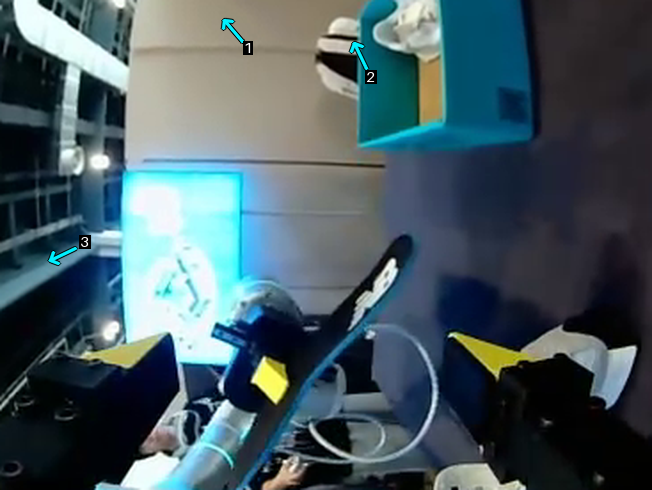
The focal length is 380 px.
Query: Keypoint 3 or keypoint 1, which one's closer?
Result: The closer one is keypoint 1.
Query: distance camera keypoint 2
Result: That's 5.1 feet.
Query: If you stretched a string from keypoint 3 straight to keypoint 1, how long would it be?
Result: Straight line: 15.5 feet.
